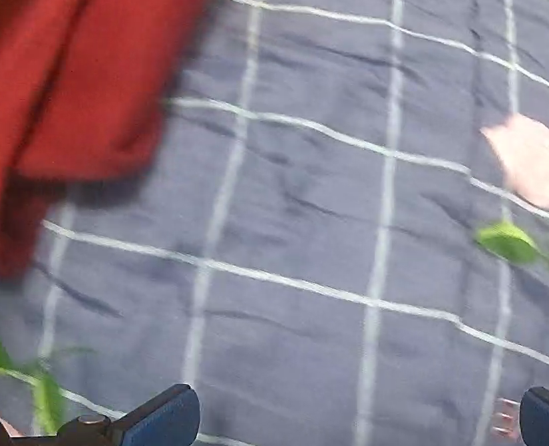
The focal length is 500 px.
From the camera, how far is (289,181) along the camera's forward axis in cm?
20.7

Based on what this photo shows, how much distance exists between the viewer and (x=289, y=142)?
211 mm

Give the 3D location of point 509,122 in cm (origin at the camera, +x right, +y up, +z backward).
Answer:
(10.8, 5.0, -21.2)

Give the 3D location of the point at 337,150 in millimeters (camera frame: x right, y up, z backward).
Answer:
(26, 31, -210)

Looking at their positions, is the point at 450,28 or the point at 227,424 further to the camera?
the point at 450,28

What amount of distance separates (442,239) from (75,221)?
0.158 meters

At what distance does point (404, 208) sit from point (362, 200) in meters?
0.018

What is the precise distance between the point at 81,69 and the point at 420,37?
15.6 centimetres

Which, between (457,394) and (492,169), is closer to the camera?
(457,394)

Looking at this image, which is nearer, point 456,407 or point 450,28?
point 456,407

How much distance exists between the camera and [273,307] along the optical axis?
19.4 centimetres

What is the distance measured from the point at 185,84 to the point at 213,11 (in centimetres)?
4.2

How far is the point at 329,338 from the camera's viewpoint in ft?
0.625

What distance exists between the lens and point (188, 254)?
0.656 ft

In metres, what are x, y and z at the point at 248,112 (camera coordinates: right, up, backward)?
(-0.012, 0.048, -0.215)

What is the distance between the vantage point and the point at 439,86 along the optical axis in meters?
0.217

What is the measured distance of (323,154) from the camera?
0.689ft

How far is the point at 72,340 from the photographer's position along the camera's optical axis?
19.4cm

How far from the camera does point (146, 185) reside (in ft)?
0.682

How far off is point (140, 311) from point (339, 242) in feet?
0.281

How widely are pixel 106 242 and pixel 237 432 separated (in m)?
0.094
